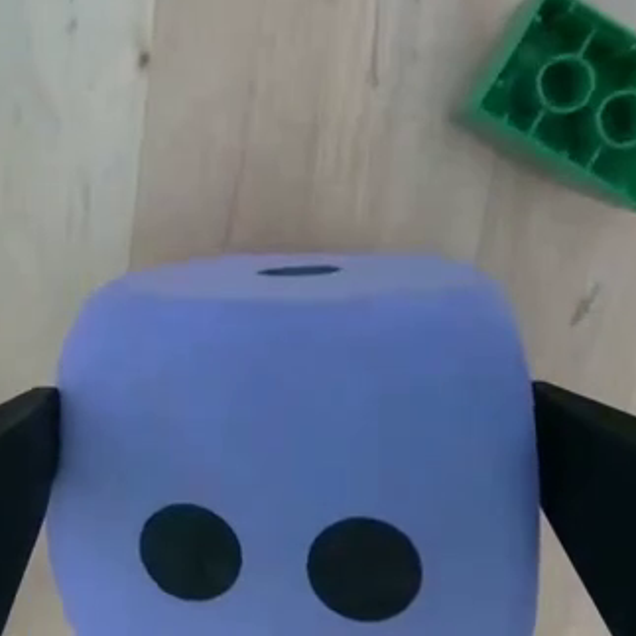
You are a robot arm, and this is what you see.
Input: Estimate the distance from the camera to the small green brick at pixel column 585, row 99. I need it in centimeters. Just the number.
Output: 13.7
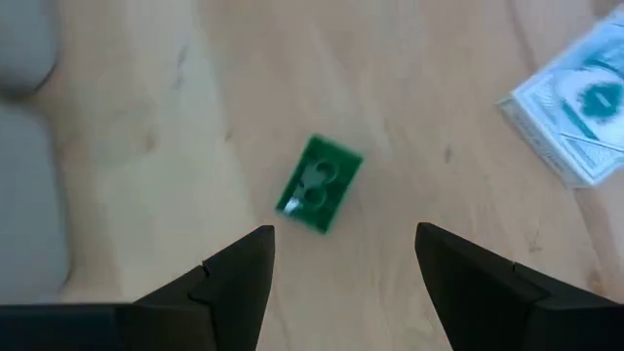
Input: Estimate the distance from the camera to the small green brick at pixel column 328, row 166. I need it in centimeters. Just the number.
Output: 17.2
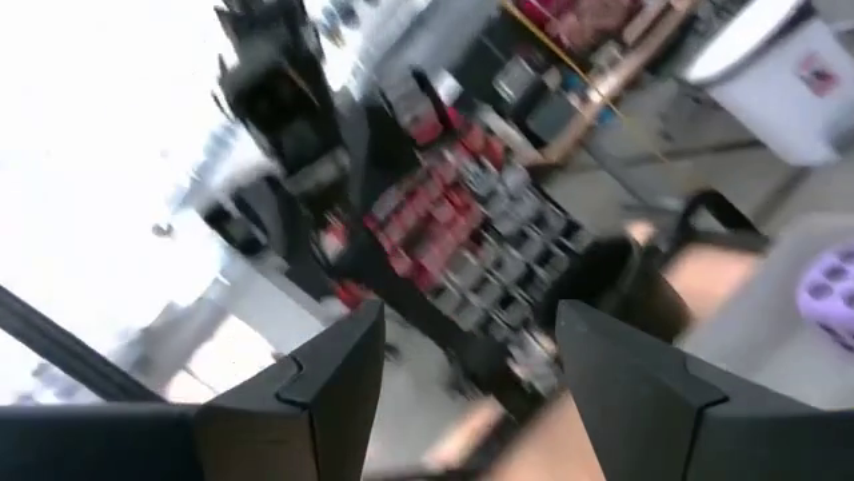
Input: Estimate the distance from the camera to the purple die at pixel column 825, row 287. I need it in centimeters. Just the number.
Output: 35.1
